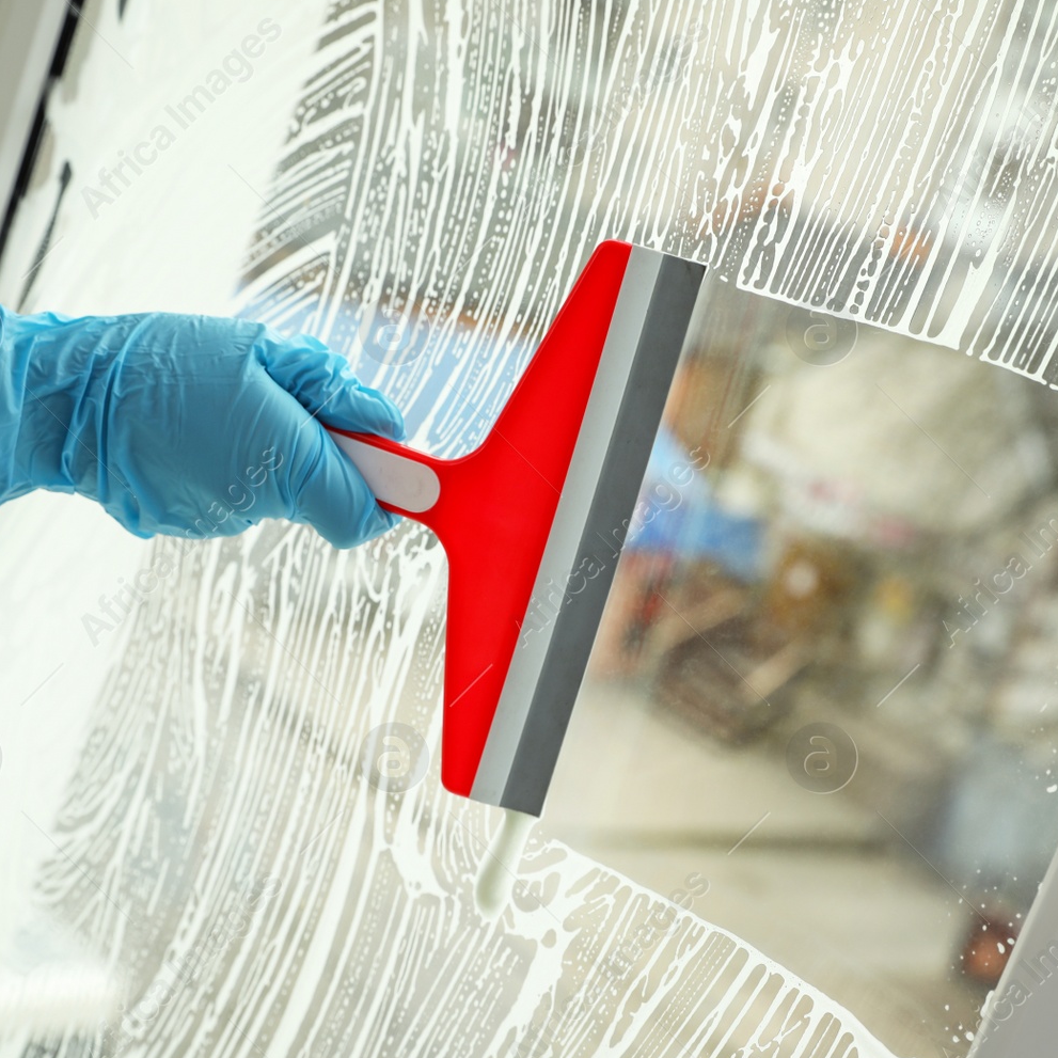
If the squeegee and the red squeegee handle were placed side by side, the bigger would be the squeegee.
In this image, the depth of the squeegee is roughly 18.0 in.
